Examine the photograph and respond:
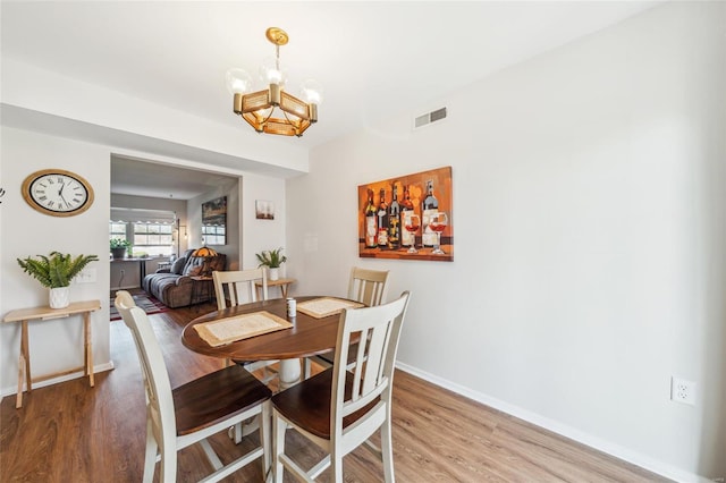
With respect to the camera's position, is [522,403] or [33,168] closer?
[522,403]

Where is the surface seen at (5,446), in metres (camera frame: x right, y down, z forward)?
(-2.08, 1.19, 1.62)

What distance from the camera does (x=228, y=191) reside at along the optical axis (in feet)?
16.2

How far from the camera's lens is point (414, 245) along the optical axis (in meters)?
2.50

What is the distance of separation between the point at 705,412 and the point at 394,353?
1.55 m

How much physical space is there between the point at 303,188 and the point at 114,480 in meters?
3.11

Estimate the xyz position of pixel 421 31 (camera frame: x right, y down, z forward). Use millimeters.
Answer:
(350, -1260, 1669)

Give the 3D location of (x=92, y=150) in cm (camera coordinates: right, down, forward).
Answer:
(-253, -85, 261)

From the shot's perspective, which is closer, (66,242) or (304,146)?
(66,242)

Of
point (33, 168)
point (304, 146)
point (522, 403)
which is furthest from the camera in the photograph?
point (304, 146)

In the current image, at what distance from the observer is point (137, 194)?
6809mm

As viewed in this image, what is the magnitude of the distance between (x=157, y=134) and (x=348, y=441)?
9.33ft

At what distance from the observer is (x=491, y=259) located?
206 cm

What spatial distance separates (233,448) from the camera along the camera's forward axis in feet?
5.34

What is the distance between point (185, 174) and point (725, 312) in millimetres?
5907

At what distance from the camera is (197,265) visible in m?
5.20

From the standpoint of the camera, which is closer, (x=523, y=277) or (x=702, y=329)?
(x=702, y=329)

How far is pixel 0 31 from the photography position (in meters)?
1.63

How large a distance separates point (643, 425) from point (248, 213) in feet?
13.4

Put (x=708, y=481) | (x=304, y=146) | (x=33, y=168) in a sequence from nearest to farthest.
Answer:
(x=708, y=481), (x=33, y=168), (x=304, y=146)

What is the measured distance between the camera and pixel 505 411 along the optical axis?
1978 millimetres

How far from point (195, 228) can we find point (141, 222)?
169 centimetres

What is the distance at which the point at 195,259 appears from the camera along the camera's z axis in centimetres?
542
